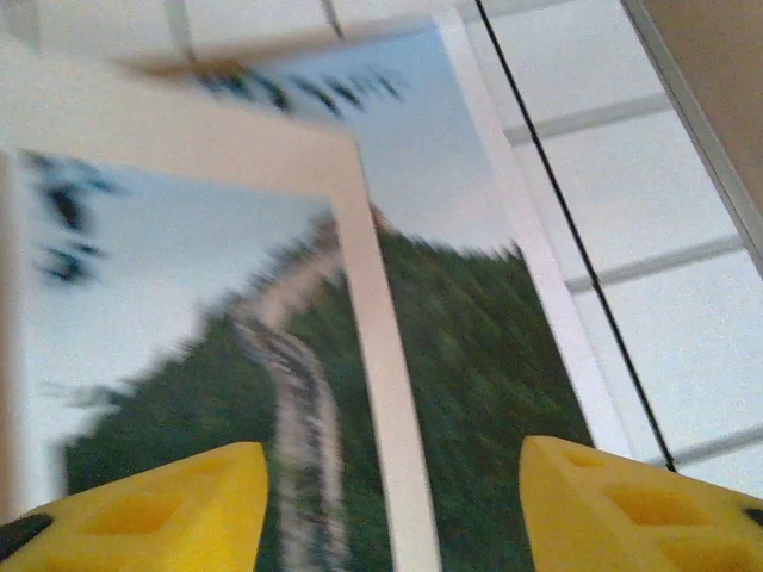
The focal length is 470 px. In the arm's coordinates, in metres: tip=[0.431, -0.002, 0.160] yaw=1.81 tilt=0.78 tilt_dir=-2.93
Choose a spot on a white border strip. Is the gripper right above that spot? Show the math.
White border strip: at (364, 298)
Where the gripper would land: (383, 452)
Gap right in the image ~ -0.008 m
Gap up in the image ~ 0.079 m
Image right, in the arm's axes = (cos(yaw), sin(yaw)) = (cos(1.81), sin(1.81)) = (-0.237, 0.972)
Image up, in the arm's axes = (-sin(yaw), cos(yaw)) = (-0.972, -0.237)
Move = gap right * image right + gap up * image up = -0.008 * (-0.237, 0.972) + 0.079 * (-0.972, -0.237) = (-0.075, -0.026) m
New position = tip + move = (0.431, -0.002) + (-0.075, -0.026) = (0.356, -0.028) m
Length of the move = sqrt((-0.075)**2 + (-0.026)**2) = 0.079 m
Lined up (within 0.02 m)? 0.079 >= 0.02, so no
